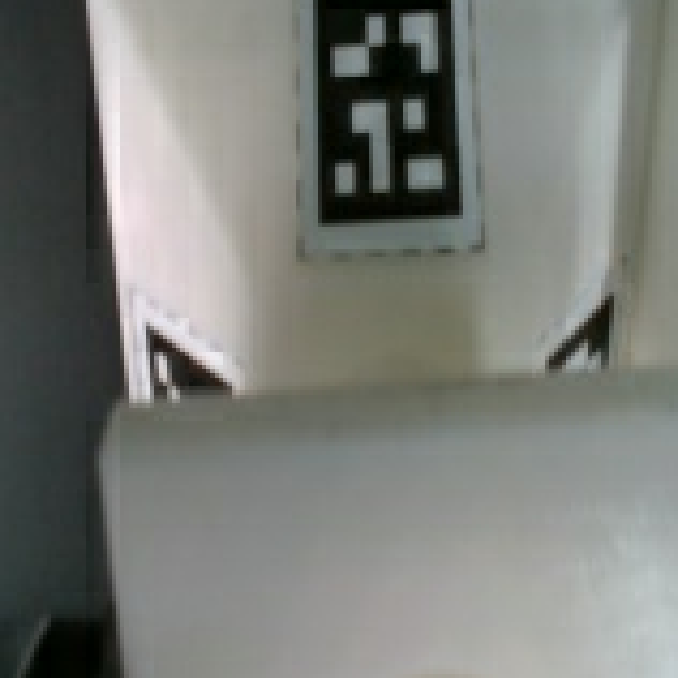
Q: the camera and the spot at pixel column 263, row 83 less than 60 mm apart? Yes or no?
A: No
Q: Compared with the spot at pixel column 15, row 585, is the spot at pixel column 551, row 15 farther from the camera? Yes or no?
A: No
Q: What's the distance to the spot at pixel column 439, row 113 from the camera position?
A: Roughly 96 mm.
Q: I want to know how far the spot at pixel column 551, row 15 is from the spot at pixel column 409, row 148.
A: About 23 mm apart.
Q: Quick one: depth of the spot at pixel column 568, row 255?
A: It's about 100 mm away.
